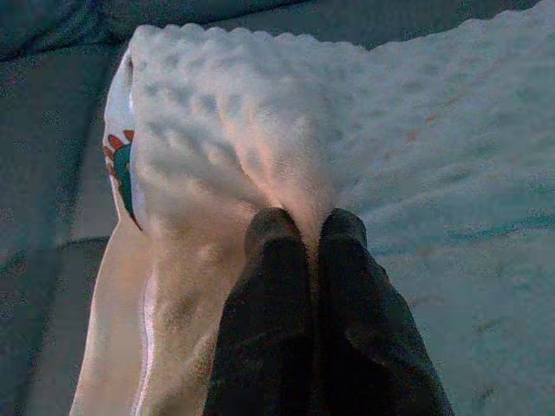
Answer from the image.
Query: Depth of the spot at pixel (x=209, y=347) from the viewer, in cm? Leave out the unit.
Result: 9
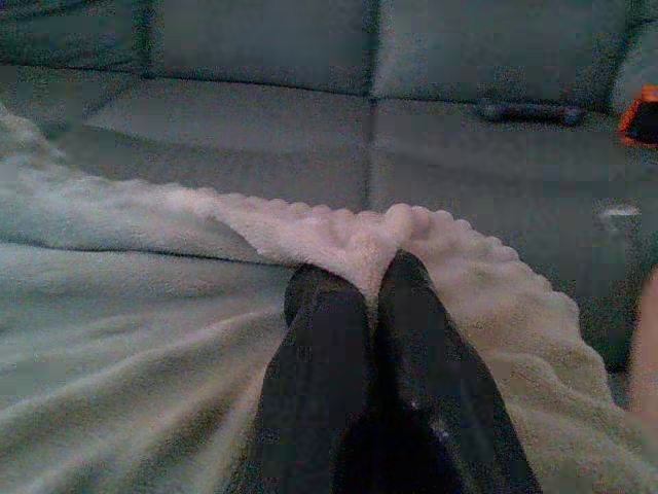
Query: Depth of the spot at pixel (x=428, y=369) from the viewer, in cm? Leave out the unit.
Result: 6
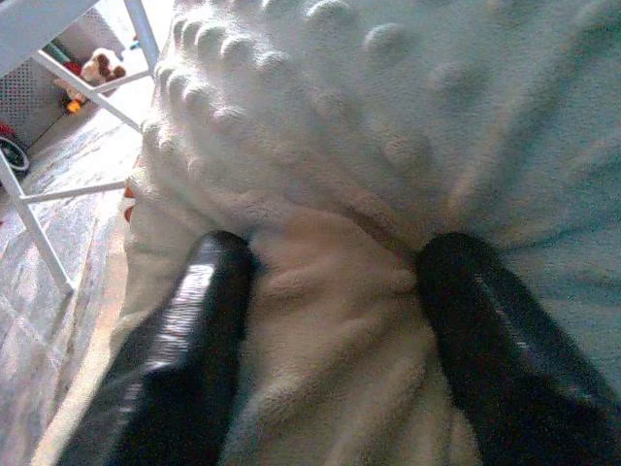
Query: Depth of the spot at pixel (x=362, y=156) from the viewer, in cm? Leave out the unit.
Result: 9
